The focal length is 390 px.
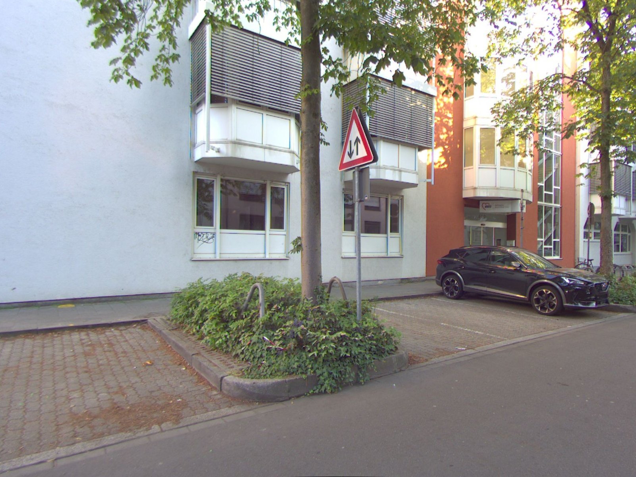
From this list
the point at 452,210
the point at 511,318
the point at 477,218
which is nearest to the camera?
the point at 511,318

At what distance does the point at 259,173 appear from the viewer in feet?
35.9

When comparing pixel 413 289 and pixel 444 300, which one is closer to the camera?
pixel 444 300

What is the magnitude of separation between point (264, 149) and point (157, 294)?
4.20 m

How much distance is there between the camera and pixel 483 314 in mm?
8407

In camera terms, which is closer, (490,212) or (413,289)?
(413,289)

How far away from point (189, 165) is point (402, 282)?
7.67m

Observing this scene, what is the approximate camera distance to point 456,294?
11.0 metres

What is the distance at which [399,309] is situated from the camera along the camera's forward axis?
29.1 ft

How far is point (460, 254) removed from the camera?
437 inches

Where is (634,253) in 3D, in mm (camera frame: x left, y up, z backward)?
(-23441, -1069, -27742)

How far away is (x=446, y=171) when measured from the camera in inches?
626

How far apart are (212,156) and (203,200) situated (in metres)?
4.74

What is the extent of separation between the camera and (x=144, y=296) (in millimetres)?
9301

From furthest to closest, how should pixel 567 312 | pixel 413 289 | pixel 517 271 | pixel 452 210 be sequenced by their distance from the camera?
1. pixel 452 210
2. pixel 413 289
3. pixel 517 271
4. pixel 567 312

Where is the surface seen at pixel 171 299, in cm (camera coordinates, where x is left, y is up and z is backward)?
(249, -101, -685)

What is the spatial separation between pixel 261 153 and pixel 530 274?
23.3 feet

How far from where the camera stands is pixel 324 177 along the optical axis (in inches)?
477

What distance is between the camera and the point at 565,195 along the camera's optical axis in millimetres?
21907

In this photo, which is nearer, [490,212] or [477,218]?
[477,218]

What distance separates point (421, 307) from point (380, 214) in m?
7.43

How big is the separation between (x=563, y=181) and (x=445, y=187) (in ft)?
34.8

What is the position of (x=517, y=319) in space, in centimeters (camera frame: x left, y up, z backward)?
(-411, -161, -785)
